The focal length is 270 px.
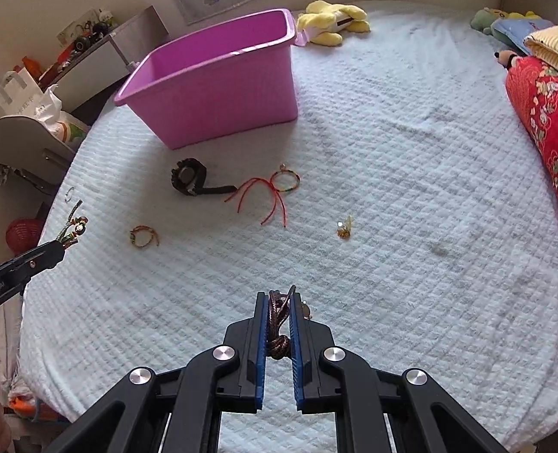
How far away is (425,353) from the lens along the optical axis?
261 millimetres

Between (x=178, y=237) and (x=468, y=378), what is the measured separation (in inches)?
19.14

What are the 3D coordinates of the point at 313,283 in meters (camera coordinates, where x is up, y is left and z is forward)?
(-0.075, -0.045, 0.341)

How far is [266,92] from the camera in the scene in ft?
1.425

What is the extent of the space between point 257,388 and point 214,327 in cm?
30.1

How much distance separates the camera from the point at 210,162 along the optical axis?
50.0 centimetres

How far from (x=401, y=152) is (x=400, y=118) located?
10.2 cm

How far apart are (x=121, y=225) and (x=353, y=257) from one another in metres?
0.457

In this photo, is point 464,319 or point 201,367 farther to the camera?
point 464,319

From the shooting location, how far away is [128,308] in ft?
1.269

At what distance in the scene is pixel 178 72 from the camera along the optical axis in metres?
0.364

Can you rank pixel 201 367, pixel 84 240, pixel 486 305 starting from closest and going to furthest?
1. pixel 201 367
2. pixel 486 305
3. pixel 84 240

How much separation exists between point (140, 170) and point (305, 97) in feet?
1.346

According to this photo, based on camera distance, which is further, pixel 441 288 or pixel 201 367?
pixel 441 288

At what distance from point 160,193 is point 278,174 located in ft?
0.802

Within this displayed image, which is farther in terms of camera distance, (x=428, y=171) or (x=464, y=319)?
(x=428, y=171)

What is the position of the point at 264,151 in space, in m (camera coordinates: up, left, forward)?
(0.139, 0.026, 0.479)

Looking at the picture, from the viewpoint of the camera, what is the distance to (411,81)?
50.1 cm

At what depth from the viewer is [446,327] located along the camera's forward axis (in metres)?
0.268

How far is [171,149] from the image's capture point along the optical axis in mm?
561

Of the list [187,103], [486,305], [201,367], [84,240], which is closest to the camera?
[201,367]

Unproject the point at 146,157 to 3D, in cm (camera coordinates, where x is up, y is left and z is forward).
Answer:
(17.2, 32.0, 57.5)

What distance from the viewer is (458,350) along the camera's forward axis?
0.814 ft
